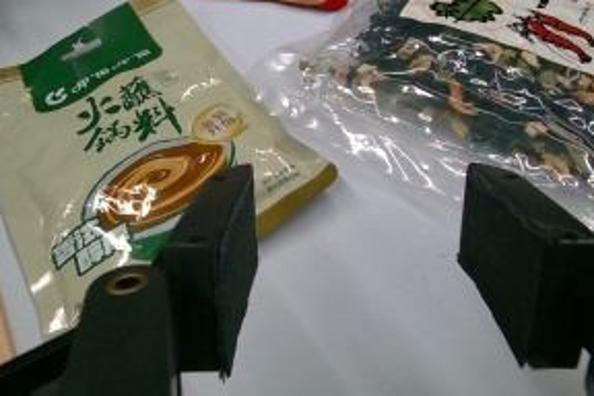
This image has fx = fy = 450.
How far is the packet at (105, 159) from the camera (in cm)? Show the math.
Real size ≈ 12.6 cm
Edge pixels: (3, 210), (247, 91)
Apparent size = √((247 - 3)² + (210 - 91)²) = 271 px
Depth = focal length × real size / apparent size = 450 × 12.6 / 271 = 20.9 cm
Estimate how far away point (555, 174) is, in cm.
18.5
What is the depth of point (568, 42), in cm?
21.7
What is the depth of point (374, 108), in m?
0.211
